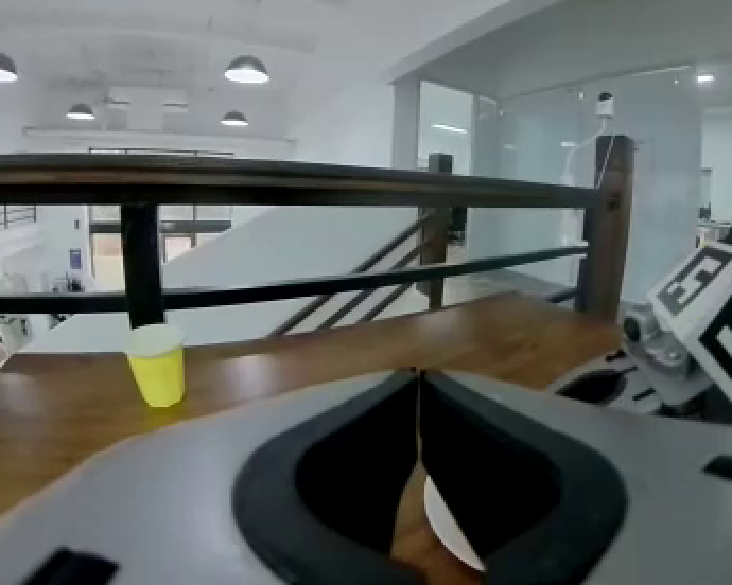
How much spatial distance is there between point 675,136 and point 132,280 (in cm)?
371.5

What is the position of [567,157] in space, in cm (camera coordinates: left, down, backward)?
(-220.1, -140.0, -284.4)

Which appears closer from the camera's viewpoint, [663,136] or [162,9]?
[663,136]

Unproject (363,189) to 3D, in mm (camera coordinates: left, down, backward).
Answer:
(7, -199, -601)

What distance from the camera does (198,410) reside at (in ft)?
1.202

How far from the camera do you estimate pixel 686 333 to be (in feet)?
0.437

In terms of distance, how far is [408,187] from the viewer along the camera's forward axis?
63.9cm

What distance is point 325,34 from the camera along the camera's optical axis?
3.772 m

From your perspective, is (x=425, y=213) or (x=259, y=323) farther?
(x=425, y=213)

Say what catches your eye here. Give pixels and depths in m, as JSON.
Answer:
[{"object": "railing", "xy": [160, 181], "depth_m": 0.454}]

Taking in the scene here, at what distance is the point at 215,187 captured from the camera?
1.621 feet

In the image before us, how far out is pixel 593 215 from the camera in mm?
1081

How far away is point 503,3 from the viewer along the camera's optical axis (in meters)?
1.291

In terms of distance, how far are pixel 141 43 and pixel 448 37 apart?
187.38 inches

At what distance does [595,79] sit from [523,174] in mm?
1450

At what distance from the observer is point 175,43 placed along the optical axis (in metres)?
3.614

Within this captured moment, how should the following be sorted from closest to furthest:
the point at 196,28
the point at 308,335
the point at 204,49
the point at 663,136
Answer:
the point at 308,335
the point at 663,136
the point at 196,28
the point at 204,49

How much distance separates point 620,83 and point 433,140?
228.7 cm
